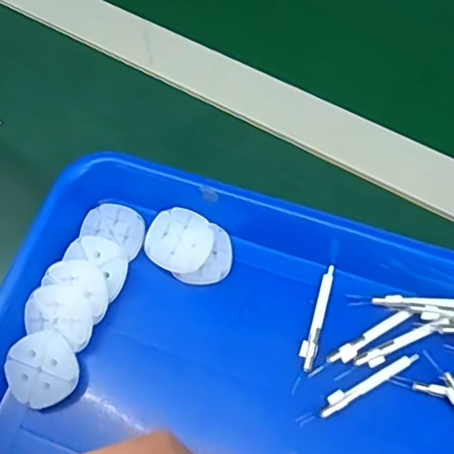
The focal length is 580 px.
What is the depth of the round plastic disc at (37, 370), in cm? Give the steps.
Opposite edges: (41, 330), (41, 409)
Physical span ~ 3.9 cm
Span in pixels = 409 - 330 = 79 px
Depth = focal length * physical span / span in pixels = 580 * 3.9 / 79 = 28.6 cm
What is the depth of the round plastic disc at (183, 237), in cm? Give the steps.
Opposite edges: (144, 241), (214, 241)
Physical span ~ 3.8 cm
Span in pixels = 214 - 144 = 70 px
Depth = focal length * physical span / span in pixels = 580 * 3.8 / 70 = 31.5 cm
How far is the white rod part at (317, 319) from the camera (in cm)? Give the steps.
Opposite edges: (332, 264), (303, 370)
Physical span ~ 5.8 cm
Span in pixels = sqrt((332 - 303)**2 + (370 - 264)**2) = 110 px
Depth = focal length * physical span / span in pixels = 580 * 5.8 / 110 = 30.6 cm
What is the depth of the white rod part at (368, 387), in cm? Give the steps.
Opposite edges: (319, 413), (418, 355)
Physical span ~ 5.8 cm
Span in pixels = sqrt((418 - 319)**2 + (413 - 355)**2) = 115 px
Depth = focal length * physical span / span in pixels = 580 * 5.8 / 115 = 29.3 cm
